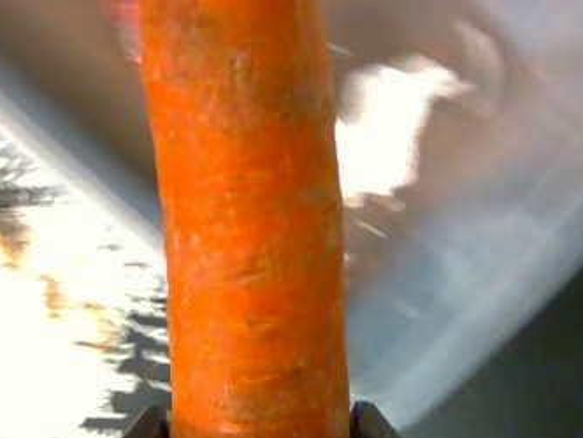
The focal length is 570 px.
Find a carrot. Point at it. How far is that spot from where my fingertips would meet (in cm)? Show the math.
Where the fingertips would meet: at (260, 435), depth ≈ 9.5 cm
Carrot: at (236, 74), depth ≈ 7.8 cm
Ahead = object depth - fingertip depth = 7.8 - 9.5 = -1.7 cm
Right of the fingertips ≈ -0.3 cm
Down from the fingertips ≈ -5.5 cm
Total distance = √(ahead² + right² + down²) = √((-1.7)² + (-0.3)² + (-5.5)²) = 5.8 cm
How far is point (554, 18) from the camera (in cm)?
23.7
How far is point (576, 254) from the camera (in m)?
0.285
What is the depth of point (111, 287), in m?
0.263
